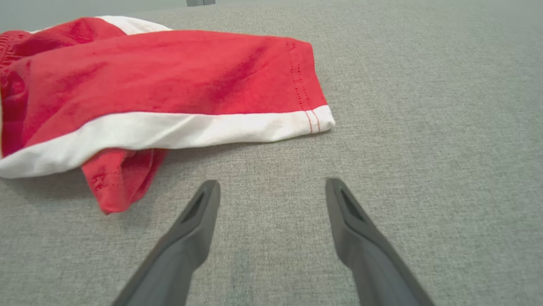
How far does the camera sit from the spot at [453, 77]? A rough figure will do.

Approximately 219 mm.

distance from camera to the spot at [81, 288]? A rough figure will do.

Approximately 125 mm.

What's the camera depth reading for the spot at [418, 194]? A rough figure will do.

Close to 150 mm.

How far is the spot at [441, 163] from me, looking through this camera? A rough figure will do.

The spot at [441, 163] sits about 163 mm away.

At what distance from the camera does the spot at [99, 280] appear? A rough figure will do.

127 mm or so.

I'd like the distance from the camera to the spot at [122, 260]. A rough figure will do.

Looks like 132 mm.

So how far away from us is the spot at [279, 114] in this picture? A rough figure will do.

Maybe 177 mm.

